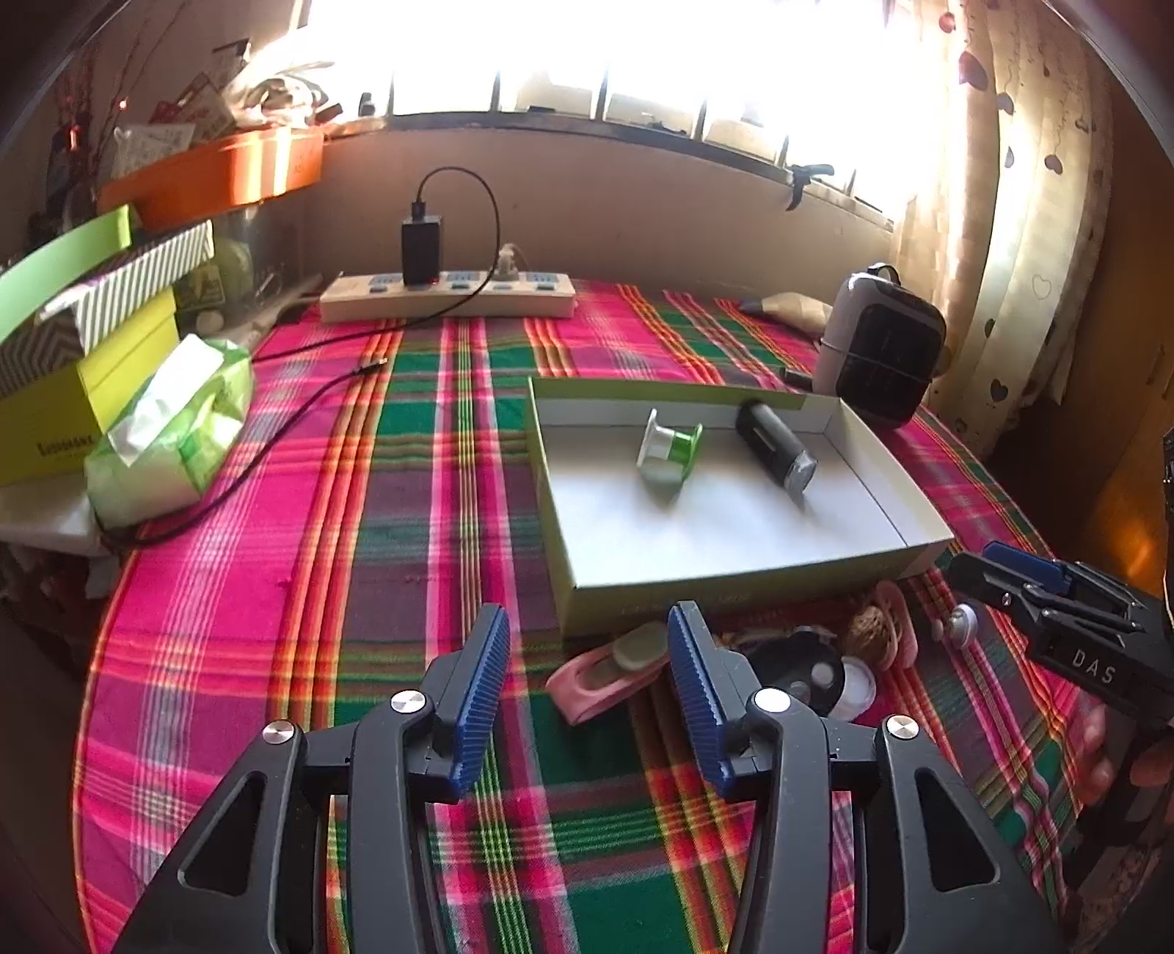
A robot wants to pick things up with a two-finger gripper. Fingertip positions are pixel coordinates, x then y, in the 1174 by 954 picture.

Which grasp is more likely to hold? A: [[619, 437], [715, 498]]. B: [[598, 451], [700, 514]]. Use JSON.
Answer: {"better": "A", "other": "slips"}

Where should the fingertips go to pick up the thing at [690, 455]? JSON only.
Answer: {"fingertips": [[618, 456], [707, 484]]}

